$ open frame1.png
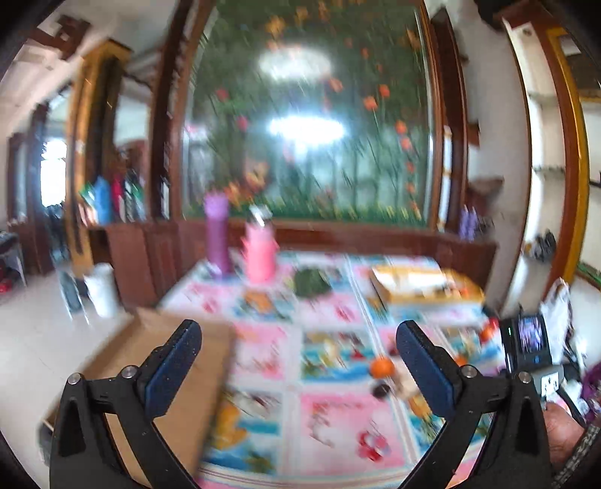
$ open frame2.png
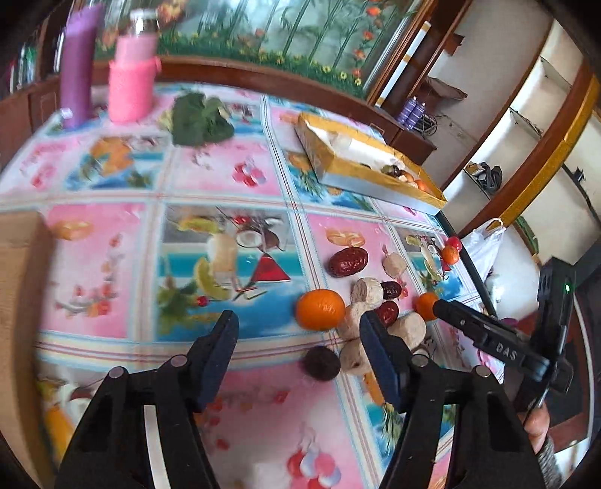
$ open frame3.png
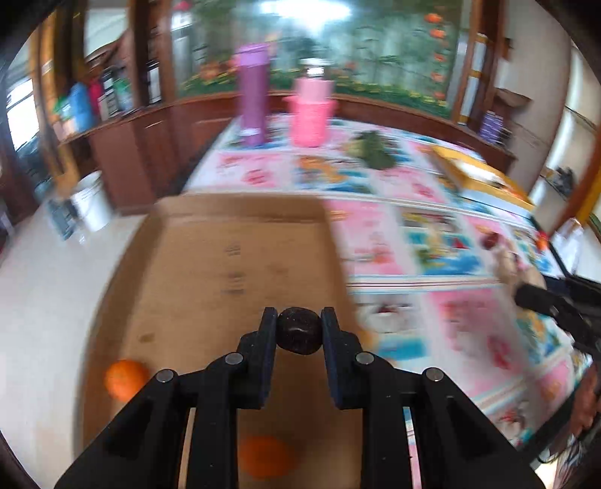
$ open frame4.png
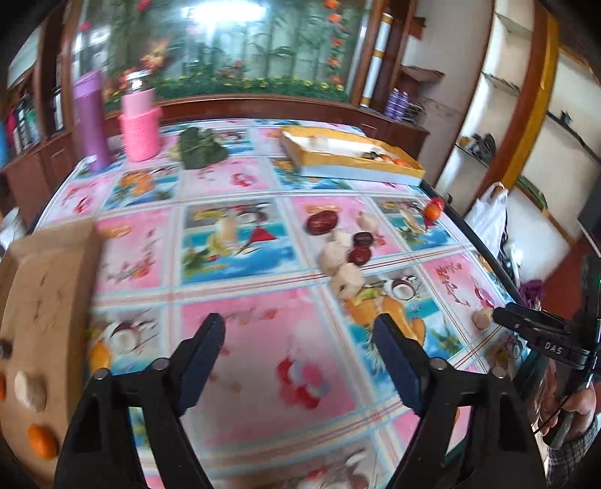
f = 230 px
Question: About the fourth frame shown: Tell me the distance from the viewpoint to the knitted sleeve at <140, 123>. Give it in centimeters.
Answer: 30.6 centimetres

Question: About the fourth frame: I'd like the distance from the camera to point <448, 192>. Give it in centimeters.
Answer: 127.4 centimetres

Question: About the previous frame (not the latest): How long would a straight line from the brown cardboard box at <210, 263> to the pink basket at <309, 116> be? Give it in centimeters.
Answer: 33.6 centimetres

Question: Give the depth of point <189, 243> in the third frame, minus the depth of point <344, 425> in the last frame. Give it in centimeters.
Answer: 10.5 centimetres

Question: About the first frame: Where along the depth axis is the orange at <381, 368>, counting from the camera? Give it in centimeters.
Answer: 28.9 centimetres

